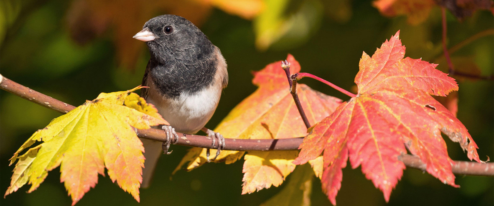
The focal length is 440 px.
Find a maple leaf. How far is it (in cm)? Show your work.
Pixel: (267, 124)
Edge pixels: (175, 171), (304, 85)
Size in pixels = sqrt((304 - 175)^2 + (171 - 85)^2) = 155 px
Real size ≈ 9.8 cm
Distance from the camera = focal length * real size / size in pixels = 440 * 9.8 / 155 = 27.8 cm
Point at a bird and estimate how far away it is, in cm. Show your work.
Pixel: (180, 82)
Edge pixels: (147, 186), (183, 17)
Size in pixels = sqrt((183 - 147)^2 + (186 - 17)^2) = 173 px
Real size ≈ 11.8 cm
Distance from the camera = focal length * real size / size in pixels = 440 * 11.8 / 173 = 30.0 cm
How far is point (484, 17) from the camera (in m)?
0.348
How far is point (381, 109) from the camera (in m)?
0.217
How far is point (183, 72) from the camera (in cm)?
29.6
